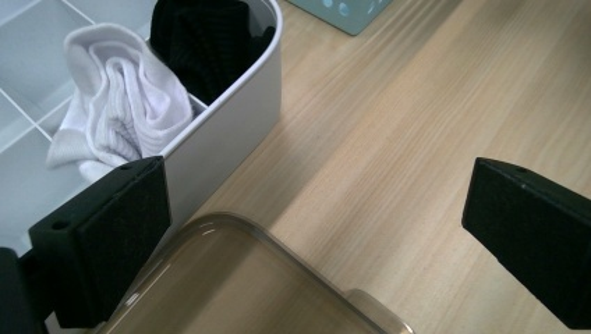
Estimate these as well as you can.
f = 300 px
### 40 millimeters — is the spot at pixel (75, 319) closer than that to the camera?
No

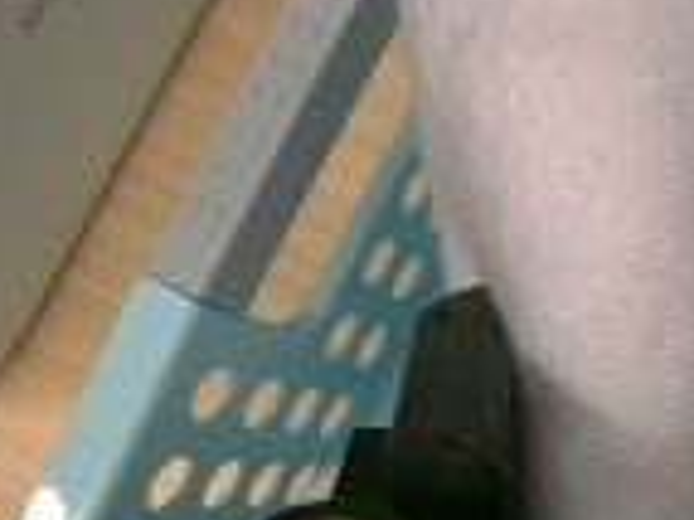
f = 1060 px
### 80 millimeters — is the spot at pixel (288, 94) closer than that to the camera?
No

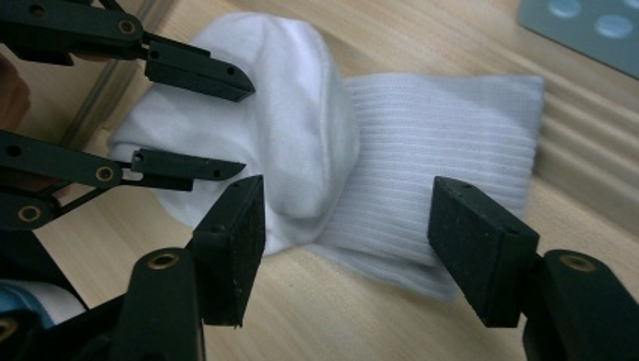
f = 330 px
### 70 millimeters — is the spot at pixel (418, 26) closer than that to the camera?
No

